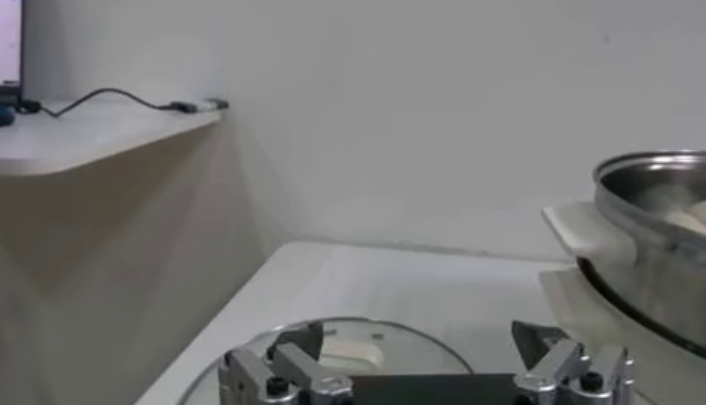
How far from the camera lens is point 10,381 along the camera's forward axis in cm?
106.7

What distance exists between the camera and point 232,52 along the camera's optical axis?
0.717m

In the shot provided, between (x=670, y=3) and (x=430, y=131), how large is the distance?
0.341 m

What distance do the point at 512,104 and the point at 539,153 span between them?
0.265 ft

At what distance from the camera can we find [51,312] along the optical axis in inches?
38.11

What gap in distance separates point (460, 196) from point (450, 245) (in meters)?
0.083

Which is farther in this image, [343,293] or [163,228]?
[163,228]

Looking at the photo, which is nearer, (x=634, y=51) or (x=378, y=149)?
(x=634, y=51)

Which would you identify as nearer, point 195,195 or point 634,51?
point 634,51

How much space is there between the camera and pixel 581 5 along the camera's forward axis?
584 millimetres

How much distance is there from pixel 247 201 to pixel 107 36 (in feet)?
1.050

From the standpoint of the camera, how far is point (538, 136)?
650 mm

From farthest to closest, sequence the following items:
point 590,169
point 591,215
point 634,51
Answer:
point 590,169 → point 634,51 → point 591,215

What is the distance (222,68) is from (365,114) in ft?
0.736

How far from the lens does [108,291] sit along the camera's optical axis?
3.012ft

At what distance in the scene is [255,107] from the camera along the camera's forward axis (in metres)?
0.737

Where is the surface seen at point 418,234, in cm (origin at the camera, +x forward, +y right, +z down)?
(74.2, 10.5, 5.0)

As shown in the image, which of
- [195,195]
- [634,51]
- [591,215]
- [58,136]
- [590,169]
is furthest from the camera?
[195,195]

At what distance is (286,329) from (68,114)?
0.418 meters

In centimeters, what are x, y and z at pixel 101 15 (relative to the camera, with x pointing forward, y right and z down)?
(74.8, -37.3, -27.9)

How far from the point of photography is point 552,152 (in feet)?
2.137

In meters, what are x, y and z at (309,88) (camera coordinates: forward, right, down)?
(0.708, -0.063, -0.166)

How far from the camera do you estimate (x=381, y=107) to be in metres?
0.691
